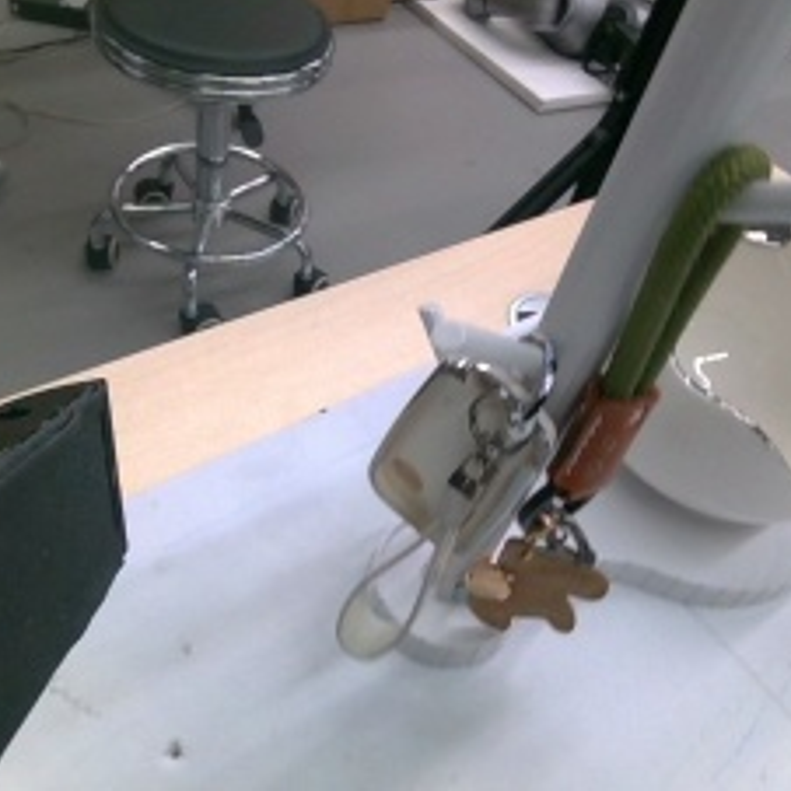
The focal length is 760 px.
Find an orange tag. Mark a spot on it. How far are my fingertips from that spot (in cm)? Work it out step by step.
Where the fingertips would meet: pixel (475, 413), depth ≈ 11.2 cm
Orange tag: pixel (603, 428), depth ≈ 19.0 cm
Ahead = object depth - fingertip depth = 19.0 - 11.2 = 7.8 cm
Right of the fingertips ≈ 4.0 cm
Down from the fingertips ≈ 0.9 cm
Distance = √(ahead² + right² + down²) = √(7.8² + 4.0² + 0.9²) = 8.8 cm
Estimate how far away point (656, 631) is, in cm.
29.9
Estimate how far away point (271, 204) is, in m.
1.403
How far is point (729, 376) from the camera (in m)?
0.347
